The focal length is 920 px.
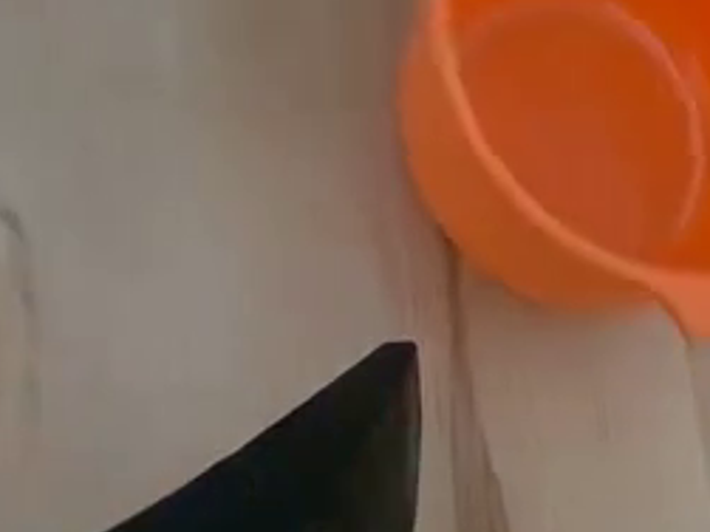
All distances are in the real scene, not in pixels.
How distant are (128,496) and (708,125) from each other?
0.14 metres

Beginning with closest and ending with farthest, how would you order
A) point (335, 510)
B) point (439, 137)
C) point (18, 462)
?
point (335, 510) → point (439, 137) → point (18, 462)

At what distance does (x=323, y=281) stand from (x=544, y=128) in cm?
5.8

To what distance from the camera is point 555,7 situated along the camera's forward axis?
7.76 inches

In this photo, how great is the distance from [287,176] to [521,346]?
0.06 metres

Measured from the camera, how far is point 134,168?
18.3 cm

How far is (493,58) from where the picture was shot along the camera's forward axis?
194mm

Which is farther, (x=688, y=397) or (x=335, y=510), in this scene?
(x=688, y=397)

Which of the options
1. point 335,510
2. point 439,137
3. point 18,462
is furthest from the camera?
point 18,462

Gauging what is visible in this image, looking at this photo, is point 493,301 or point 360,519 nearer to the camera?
point 360,519

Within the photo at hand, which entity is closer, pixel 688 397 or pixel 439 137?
pixel 439 137

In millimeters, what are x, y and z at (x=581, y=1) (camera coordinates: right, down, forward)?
(51, -59, 197)

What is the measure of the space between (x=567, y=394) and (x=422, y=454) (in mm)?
32

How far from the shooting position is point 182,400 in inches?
6.92

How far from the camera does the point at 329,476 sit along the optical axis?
2.84 inches

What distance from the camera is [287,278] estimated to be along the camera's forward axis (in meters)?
0.18

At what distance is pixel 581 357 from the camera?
0.615 feet

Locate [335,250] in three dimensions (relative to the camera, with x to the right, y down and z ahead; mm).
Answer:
(-3, -3, 185)

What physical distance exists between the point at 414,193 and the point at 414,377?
96 millimetres

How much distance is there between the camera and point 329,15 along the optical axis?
19.5 centimetres

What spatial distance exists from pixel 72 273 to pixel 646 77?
0.12 meters

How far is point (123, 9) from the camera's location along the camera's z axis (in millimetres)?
189

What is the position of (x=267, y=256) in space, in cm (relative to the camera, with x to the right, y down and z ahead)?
(-1.6, -0.2, 18.3)
